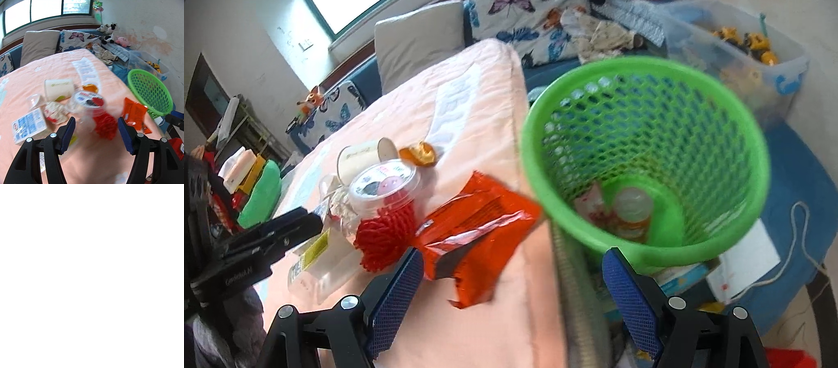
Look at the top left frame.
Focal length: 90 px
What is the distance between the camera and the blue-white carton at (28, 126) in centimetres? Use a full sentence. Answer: The estimated depth of the blue-white carton at (28, 126) from the camera is 15.2cm.
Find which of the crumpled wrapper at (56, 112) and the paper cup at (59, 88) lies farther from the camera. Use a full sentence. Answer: Of the crumpled wrapper at (56, 112) and the paper cup at (59, 88), the camera is farther from the paper cup.
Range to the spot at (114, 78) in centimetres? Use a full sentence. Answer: Measured from the camera, the spot at (114, 78) is 34.3cm away.
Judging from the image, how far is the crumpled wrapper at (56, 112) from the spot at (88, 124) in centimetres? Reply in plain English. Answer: Straight-line distance, the crumpled wrapper at (56, 112) to the spot at (88, 124): 7.8cm.
